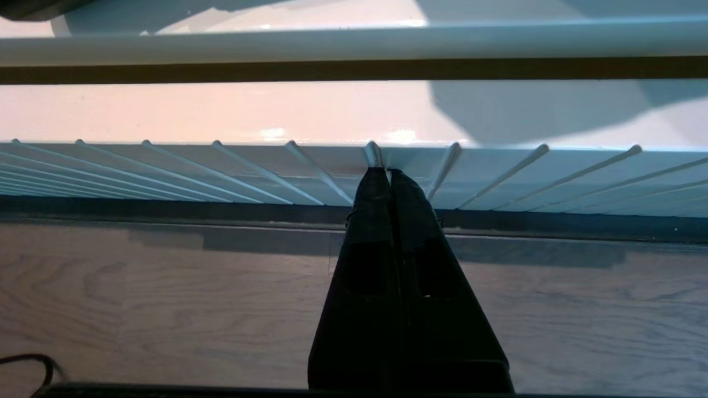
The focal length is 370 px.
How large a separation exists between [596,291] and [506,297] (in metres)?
0.114

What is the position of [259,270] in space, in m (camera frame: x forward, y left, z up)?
(0.526, 0.135, -0.102)

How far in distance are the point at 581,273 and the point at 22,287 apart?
0.812 meters

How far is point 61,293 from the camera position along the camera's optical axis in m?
0.554

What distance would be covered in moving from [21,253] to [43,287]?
0.067m

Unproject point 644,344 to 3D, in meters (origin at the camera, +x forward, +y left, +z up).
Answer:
(0.461, -0.365, -0.184)

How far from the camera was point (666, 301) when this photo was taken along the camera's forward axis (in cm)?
46.5

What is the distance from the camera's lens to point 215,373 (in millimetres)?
515

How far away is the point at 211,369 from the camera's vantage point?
0.517 m

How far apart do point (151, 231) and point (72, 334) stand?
19.4 centimetres

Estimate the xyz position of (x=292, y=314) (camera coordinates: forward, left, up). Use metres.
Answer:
(0.513, 0.087, -0.161)

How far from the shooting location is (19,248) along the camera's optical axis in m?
0.567

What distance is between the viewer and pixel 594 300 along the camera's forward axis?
18.65 inches

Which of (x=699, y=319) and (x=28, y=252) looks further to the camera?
(x=28, y=252)

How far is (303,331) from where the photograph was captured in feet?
1.670

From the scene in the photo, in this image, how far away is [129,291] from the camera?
1.779 feet

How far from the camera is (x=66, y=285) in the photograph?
0.554 meters

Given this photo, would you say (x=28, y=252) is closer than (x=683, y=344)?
No

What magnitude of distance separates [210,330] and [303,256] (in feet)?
0.560

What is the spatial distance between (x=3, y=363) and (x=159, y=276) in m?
0.277
